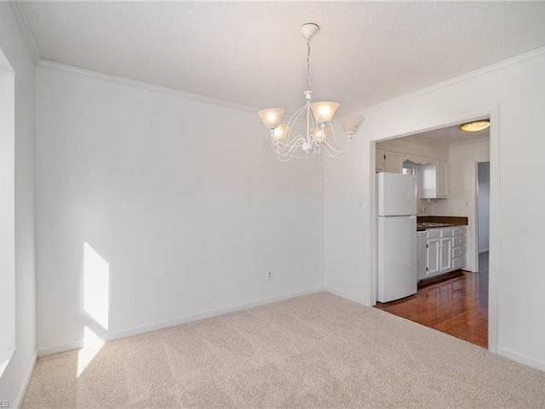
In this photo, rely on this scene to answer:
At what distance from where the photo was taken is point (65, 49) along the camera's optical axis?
2276 mm

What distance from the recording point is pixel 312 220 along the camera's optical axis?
13.6 feet

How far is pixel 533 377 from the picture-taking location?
84.1 inches

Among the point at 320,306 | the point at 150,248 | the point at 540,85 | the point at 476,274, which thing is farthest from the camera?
the point at 476,274

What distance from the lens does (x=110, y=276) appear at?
2.74 m

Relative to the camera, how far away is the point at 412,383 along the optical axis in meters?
2.07

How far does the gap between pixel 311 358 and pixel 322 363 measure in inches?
4.1

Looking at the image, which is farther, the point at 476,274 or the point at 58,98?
the point at 476,274

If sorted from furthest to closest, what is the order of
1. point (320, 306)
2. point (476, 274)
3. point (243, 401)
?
point (476, 274), point (320, 306), point (243, 401)

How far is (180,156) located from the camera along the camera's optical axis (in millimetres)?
3101

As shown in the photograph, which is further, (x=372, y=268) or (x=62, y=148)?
(x=372, y=268)

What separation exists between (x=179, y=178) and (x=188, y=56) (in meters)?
1.20

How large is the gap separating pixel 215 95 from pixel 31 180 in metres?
1.84

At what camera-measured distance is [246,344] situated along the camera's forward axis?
2666 millimetres

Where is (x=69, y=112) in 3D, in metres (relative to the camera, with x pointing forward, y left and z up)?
(2.58, 1.77, 0.80)

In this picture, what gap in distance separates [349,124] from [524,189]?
4.97 feet

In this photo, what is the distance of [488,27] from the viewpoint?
195cm

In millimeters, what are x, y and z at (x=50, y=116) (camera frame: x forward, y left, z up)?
(2506, 1881, 747)

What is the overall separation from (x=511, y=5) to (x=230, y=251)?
309cm

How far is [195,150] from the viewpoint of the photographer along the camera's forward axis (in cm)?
320

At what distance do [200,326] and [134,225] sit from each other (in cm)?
123

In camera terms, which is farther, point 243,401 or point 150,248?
point 150,248

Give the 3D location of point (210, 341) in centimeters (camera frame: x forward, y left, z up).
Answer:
(272, 57, -126)
